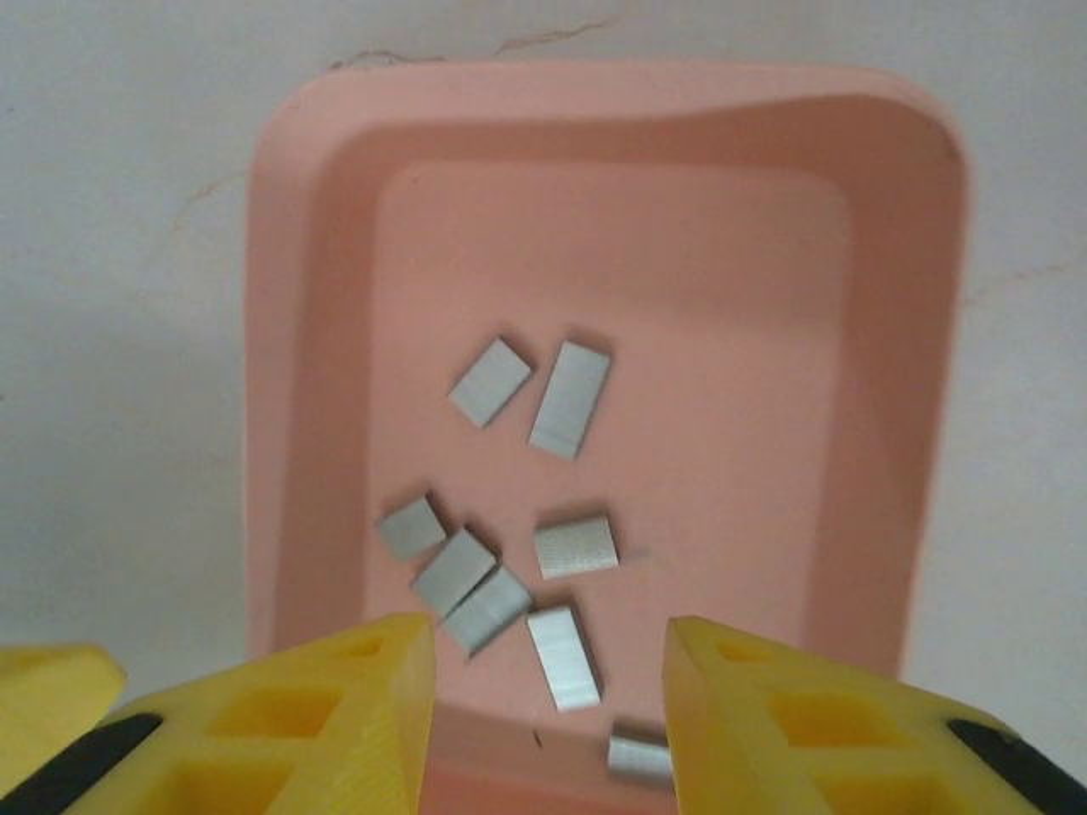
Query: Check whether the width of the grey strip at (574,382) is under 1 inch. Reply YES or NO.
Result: YES
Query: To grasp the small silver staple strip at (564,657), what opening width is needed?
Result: 0.5 inches
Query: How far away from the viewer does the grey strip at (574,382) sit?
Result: 6.3 inches
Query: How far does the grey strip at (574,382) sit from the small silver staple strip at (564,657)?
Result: 2.8 inches
